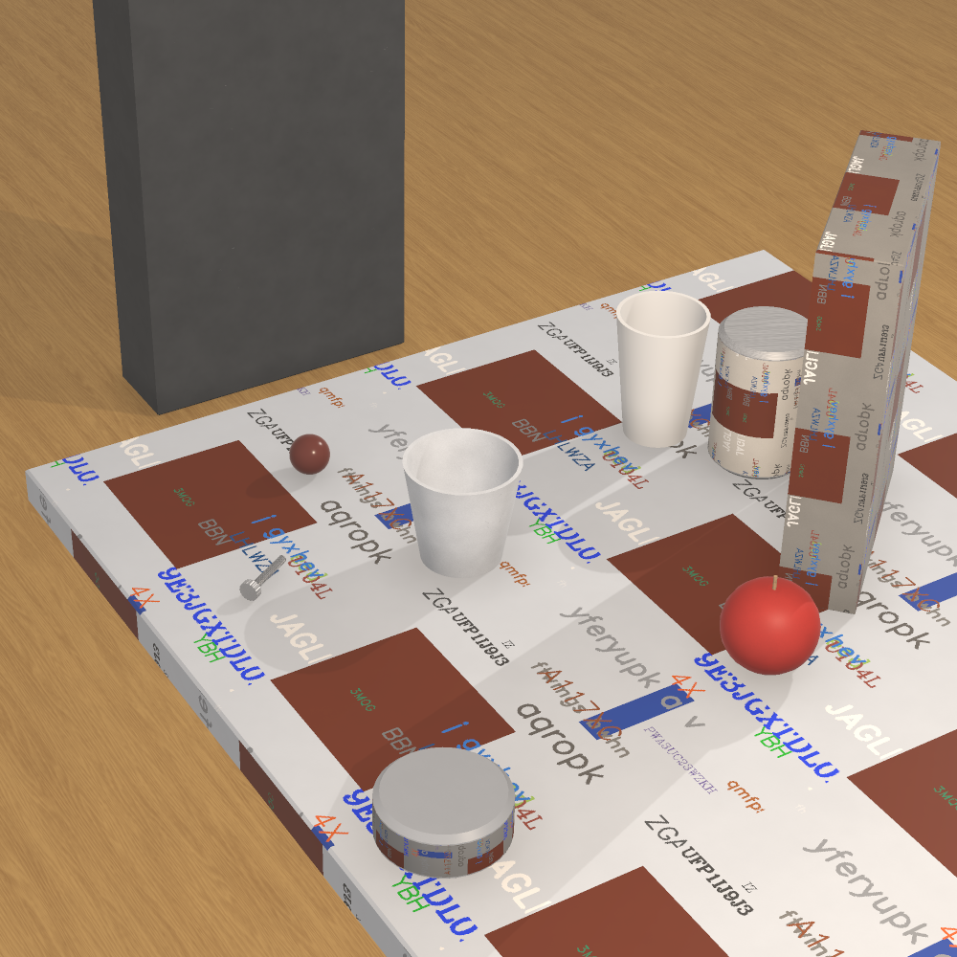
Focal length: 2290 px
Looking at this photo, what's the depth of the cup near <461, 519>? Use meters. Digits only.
1.55
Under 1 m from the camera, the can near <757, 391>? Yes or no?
no
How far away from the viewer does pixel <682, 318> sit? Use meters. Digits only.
1.73
